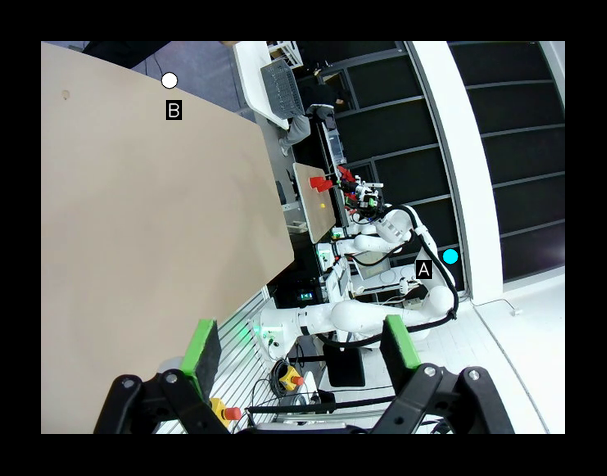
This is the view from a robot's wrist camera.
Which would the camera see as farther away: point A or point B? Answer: Point A.
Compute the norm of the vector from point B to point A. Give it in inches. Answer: 148 in.
